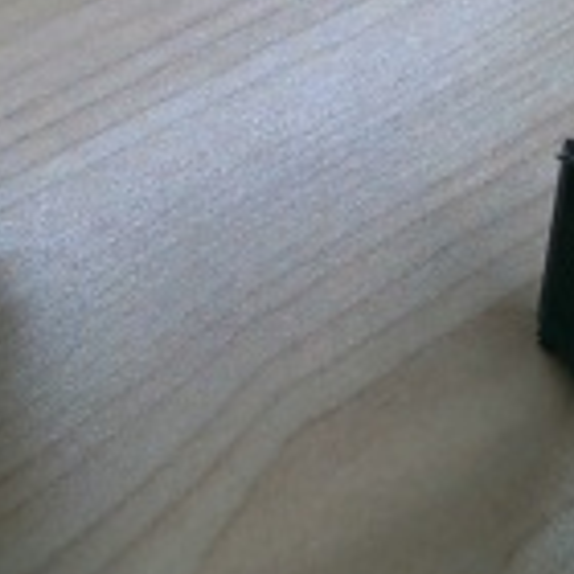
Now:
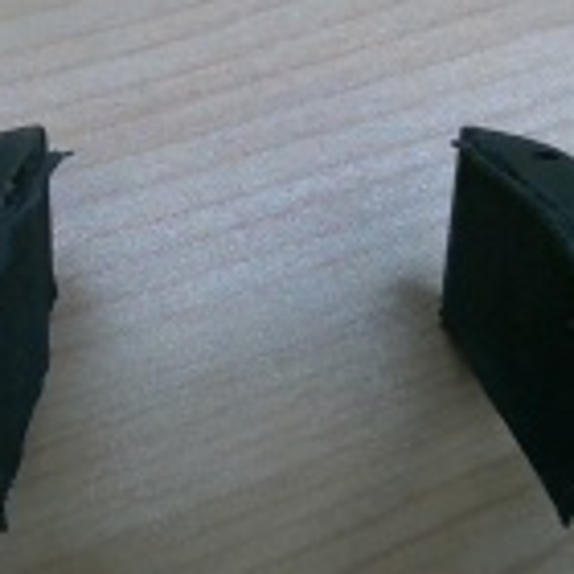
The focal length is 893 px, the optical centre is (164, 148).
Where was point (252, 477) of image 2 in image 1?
out of view
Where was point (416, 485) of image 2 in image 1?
out of view
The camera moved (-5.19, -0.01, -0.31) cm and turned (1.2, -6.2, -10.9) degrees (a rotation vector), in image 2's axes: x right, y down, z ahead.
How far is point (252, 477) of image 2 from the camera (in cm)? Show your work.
In image 1: out of view, so can't triangulate
Depth ≈ 10.1 cm
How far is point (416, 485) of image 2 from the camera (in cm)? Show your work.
In image 1: out of view, so can't triangulate
Depth ≈ 10.1 cm
